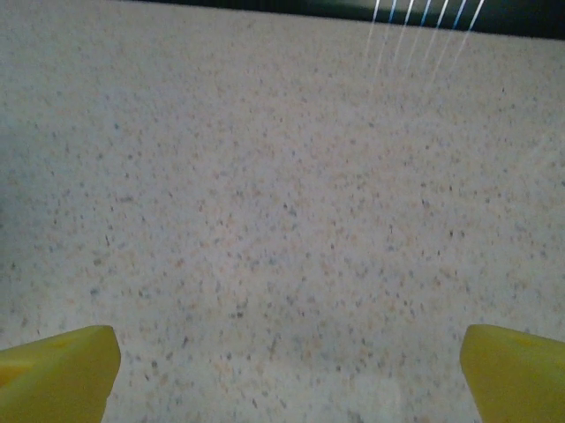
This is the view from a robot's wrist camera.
> What's the distance from my viewpoint to point [30, 408]?
6.5 cm.
> How far does the camera sit from point [276, 381]?
15.1 cm.
> Distance of point [33, 348] from the lens?
7.8 cm.
> Does point [246, 290] lie beyond 40 cm of the camera? True or false?
False.
> Quick one: how much further out is point [483, 256] than point [487, 389]?
11.3 cm.
> What's the distance from my viewpoint to point [314, 201]?
21.6 cm.
